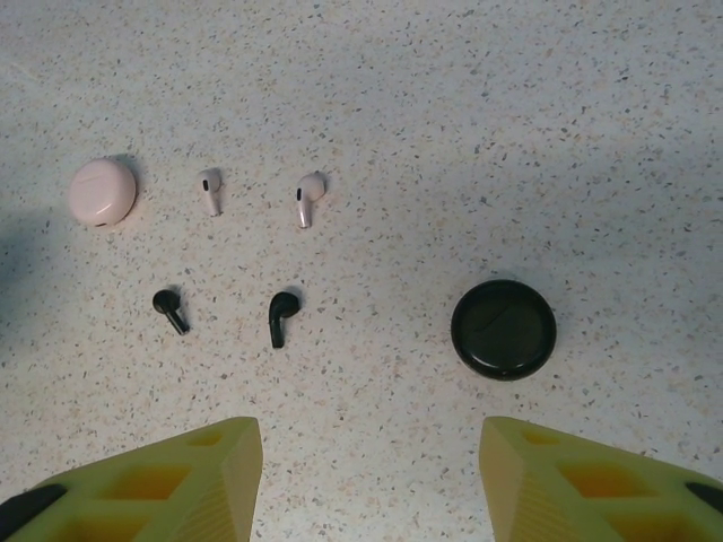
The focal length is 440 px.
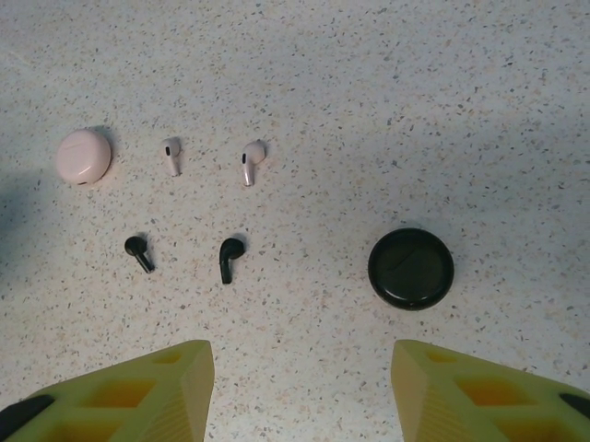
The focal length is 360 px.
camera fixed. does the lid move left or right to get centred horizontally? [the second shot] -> left
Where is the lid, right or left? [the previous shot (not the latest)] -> right
